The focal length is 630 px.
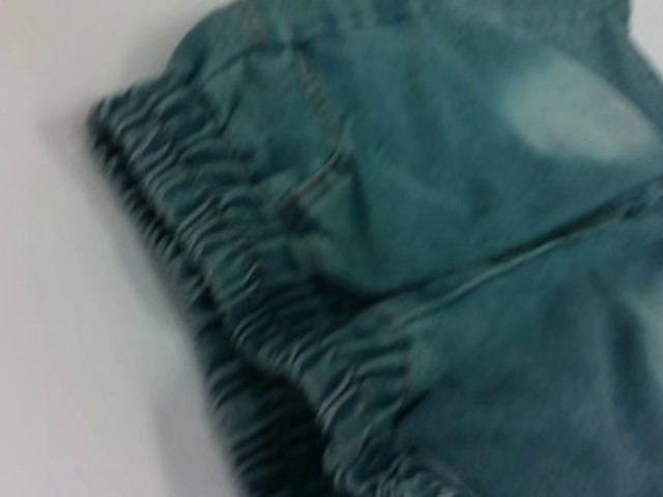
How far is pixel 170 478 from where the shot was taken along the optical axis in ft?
0.667

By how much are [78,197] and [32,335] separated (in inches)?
2.27

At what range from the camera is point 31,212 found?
0.225 meters

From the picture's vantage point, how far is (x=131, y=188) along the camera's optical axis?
9.47 inches

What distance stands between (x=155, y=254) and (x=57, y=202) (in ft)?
0.129

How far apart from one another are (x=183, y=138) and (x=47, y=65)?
0.223ft

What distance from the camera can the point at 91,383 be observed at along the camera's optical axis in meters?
0.206

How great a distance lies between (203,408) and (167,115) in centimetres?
11.3

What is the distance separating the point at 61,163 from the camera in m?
0.240

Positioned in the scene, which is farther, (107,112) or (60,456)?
(107,112)

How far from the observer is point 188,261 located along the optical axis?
0.749ft

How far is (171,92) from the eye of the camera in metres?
0.253

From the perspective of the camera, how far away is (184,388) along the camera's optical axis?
0.221m

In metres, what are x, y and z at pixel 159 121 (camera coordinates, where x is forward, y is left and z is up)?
(0.246, 0.064, 0.051)

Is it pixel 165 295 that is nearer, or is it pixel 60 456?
pixel 60 456

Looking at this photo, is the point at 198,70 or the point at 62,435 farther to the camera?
the point at 198,70

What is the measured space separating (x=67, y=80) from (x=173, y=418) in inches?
5.73

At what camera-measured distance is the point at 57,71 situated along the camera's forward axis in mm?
260

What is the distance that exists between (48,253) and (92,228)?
0.019 m

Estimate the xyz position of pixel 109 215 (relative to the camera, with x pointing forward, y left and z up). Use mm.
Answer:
(239, 81, 14)

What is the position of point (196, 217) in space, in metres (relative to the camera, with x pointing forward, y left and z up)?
(0.230, 0.047, 0.012)
